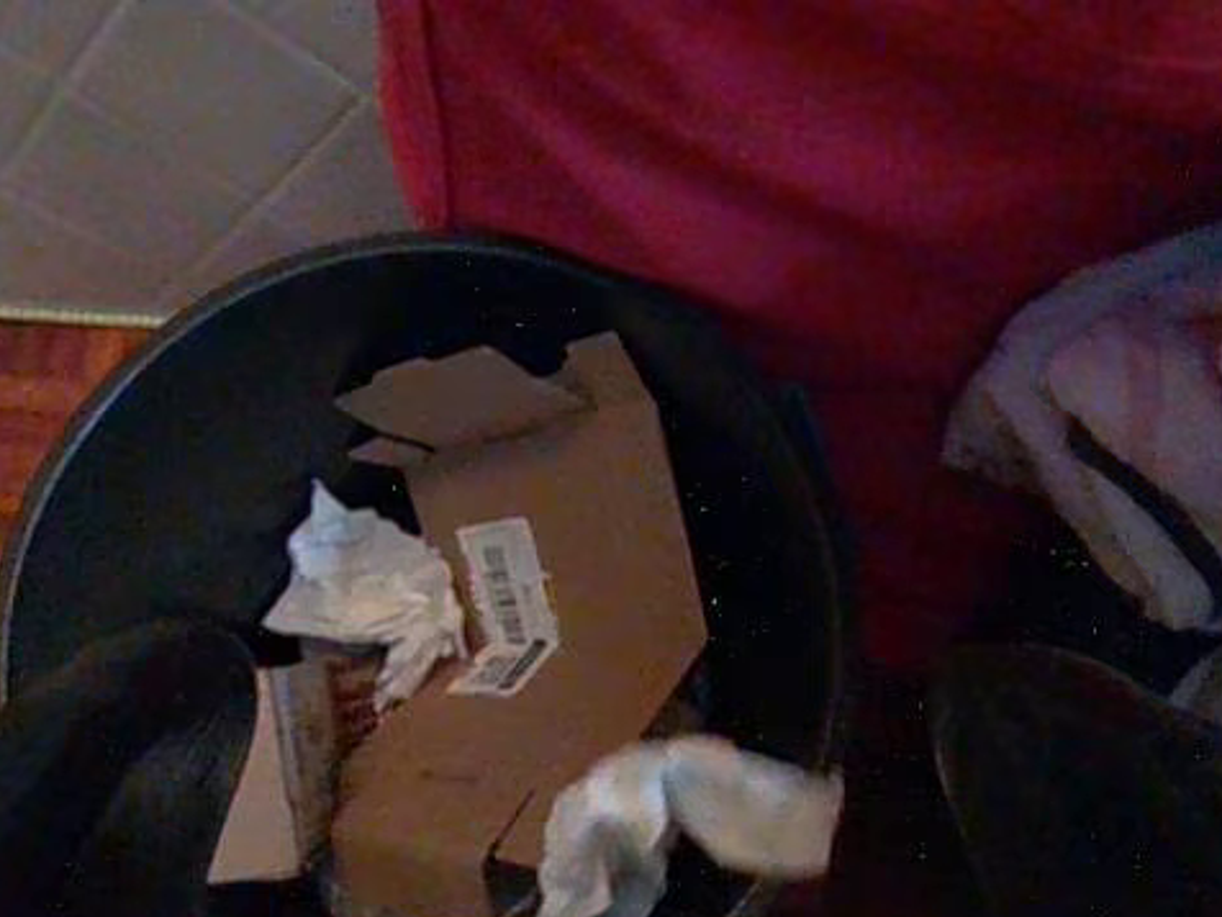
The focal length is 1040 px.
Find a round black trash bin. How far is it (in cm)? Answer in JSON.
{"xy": [193, 525], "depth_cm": 40.4}
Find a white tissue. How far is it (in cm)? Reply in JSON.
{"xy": [370, 584], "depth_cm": 46.5}
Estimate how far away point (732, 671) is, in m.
0.384
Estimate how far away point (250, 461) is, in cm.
41.2
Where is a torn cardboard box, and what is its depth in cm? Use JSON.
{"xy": [542, 489], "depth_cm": 42.4}
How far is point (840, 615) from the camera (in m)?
0.311
